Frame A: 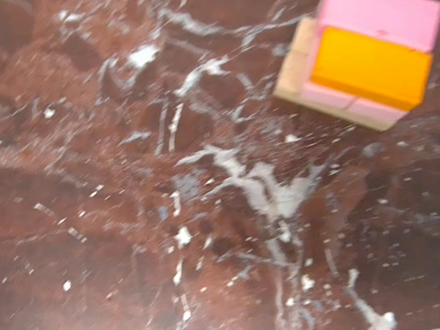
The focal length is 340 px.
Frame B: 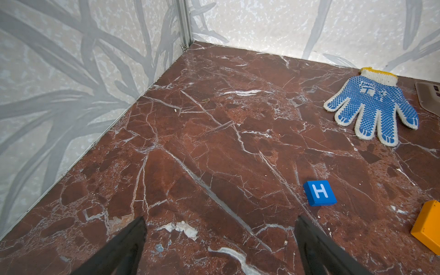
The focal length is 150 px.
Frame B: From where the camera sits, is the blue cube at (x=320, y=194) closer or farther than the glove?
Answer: Closer
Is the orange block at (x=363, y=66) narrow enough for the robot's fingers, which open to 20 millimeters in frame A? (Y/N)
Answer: N
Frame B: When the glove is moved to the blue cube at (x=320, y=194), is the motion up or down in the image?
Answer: Down
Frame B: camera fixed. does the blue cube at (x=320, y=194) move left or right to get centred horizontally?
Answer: Left
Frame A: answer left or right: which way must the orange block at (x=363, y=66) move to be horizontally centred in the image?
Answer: Left
